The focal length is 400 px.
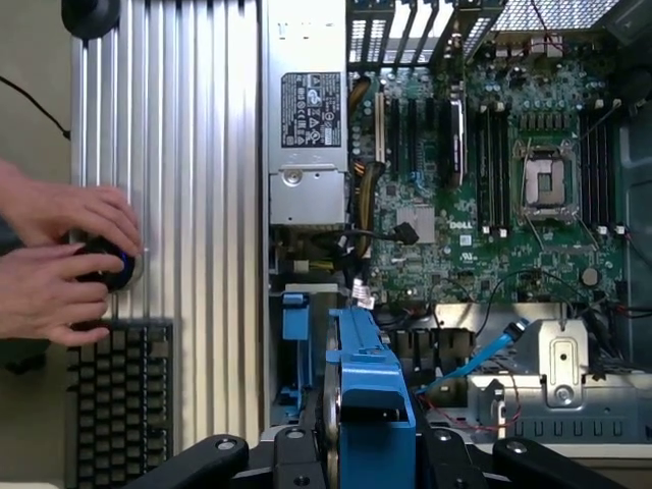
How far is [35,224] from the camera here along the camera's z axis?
415 millimetres

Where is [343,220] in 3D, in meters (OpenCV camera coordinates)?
(0.015, -0.024, 0.336)

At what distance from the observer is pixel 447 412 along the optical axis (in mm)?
397

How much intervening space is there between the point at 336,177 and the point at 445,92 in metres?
0.238

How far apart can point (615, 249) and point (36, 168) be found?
5.106ft

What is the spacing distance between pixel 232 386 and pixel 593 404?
39.9cm

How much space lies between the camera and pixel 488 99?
48.0 cm

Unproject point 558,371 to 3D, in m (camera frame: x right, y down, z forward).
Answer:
(0.231, 0.121, 0.393)

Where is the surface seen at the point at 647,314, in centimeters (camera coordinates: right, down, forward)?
(33.9, 6.9, 41.8)

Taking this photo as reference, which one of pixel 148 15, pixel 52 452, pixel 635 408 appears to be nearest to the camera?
pixel 635 408

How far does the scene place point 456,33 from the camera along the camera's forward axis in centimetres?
41.4

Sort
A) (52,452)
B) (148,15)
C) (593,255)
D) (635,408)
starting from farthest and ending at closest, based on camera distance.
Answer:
(52,452) → (148,15) → (593,255) → (635,408)

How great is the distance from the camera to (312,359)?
1.215ft

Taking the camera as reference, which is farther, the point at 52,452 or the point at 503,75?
the point at 52,452

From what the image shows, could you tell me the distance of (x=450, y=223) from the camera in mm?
481

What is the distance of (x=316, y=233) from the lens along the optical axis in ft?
1.376

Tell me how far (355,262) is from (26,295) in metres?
0.325

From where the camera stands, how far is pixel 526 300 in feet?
1.545

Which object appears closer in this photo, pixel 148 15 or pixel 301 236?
pixel 301 236

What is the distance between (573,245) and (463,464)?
18.93 inches

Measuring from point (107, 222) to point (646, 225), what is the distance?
0.597m

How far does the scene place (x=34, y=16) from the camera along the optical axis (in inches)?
53.56

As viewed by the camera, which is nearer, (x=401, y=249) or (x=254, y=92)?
(x=401, y=249)
